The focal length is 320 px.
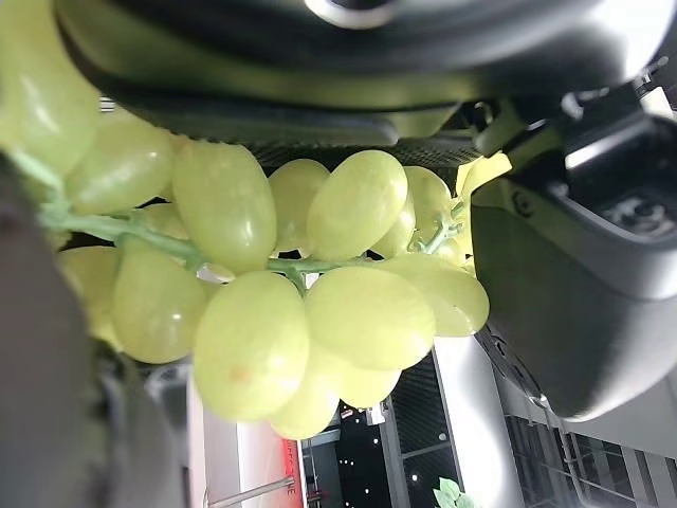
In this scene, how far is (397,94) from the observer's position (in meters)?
0.054

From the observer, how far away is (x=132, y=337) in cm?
7.4

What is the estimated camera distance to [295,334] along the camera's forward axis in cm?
7.3

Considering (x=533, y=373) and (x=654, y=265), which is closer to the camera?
(x=654, y=265)

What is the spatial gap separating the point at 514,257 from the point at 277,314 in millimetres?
55

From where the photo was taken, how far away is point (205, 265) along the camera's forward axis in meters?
0.079

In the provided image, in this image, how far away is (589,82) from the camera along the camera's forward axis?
0.051m

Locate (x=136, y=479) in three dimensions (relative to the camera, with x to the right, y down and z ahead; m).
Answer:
(-0.049, 0.049, 0.072)

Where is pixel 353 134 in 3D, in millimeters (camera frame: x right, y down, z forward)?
(0, -25, 62)

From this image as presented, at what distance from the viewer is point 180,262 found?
79 millimetres

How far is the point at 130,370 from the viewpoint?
0.241ft

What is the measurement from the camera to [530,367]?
8.4cm

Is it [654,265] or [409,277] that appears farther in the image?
[409,277]

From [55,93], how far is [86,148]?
0.042 ft

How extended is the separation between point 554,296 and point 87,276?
109mm

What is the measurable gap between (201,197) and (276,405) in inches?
2.09

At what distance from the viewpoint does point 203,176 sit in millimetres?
75

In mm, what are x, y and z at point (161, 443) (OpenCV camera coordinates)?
(-44, 41, 73)

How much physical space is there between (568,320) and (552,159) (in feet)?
0.108

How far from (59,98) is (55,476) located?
72mm
